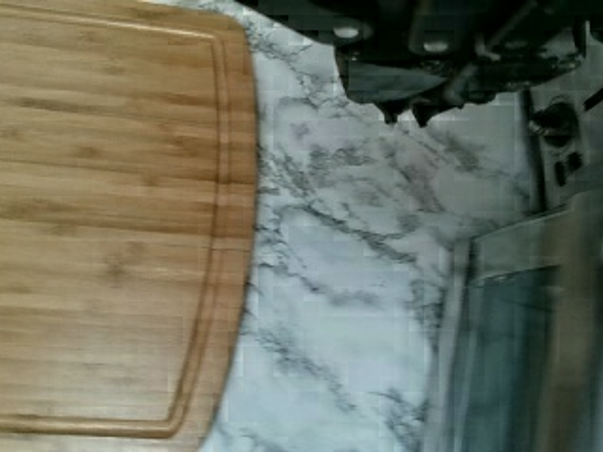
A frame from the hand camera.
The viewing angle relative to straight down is 16 deg.
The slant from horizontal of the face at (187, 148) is 0 deg.
